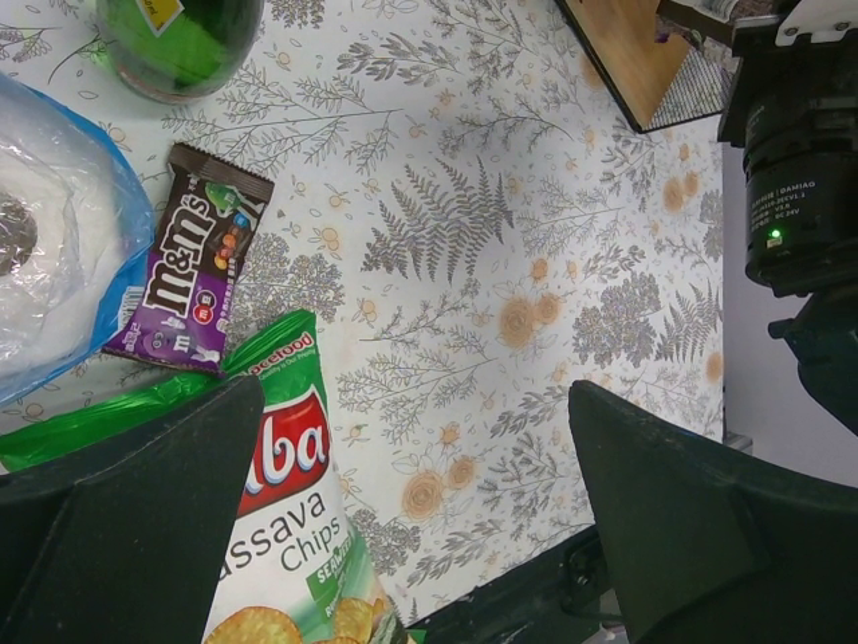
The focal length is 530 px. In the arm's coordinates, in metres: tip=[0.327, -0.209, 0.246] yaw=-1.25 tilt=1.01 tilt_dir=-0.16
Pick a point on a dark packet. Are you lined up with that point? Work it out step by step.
Dark packet: at (177, 325)
Going straight down, the gripper lands at: (223, 348)
Gap right in the image: about -0.025 m
Gap up in the image: about 0.014 m
Image right, in the arm's axes = (cos(yaw), sin(yaw)) = (cos(-1.25), sin(-1.25)) = (0.315, -0.949)
Image up, in the arm's axes = (-sin(yaw), cos(yaw)) = (0.949, 0.315)
Move = gap right * image right + gap up * image up = -0.025 * (0.315, -0.949) + 0.014 * (0.949, 0.315) = (0.005, 0.028) m
New position = tip + move = (0.327, -0.209) + (0.005, 0.028) = (0.332, -0.181) m
Distance to move = sqrt(0.005^2 + 0.028^2) = 0.028 m
Lined up (within 0.02 m)? 0.028 >= 0.02, so no
